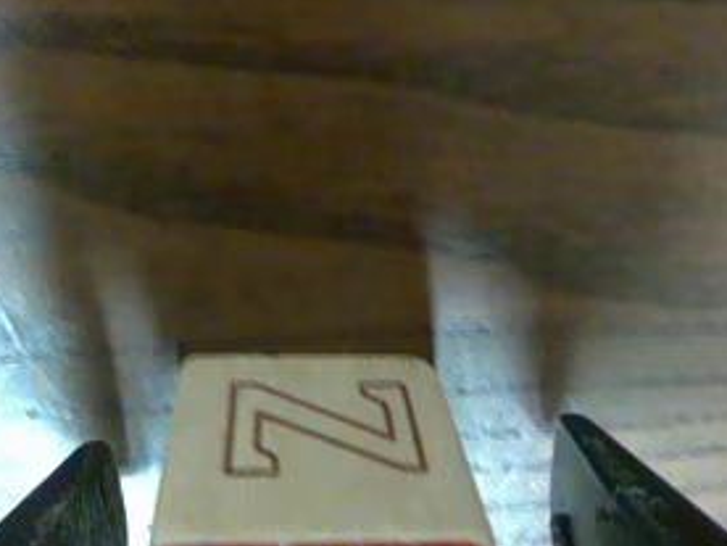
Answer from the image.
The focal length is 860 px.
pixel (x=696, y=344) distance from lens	10 cm
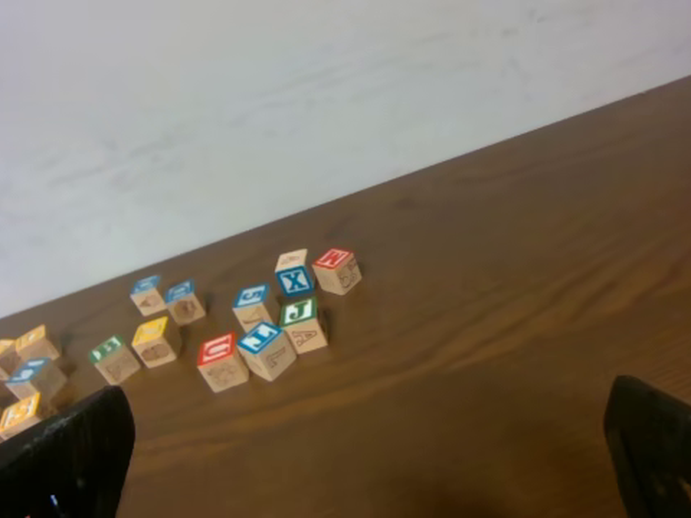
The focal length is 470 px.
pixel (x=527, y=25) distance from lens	55 cm
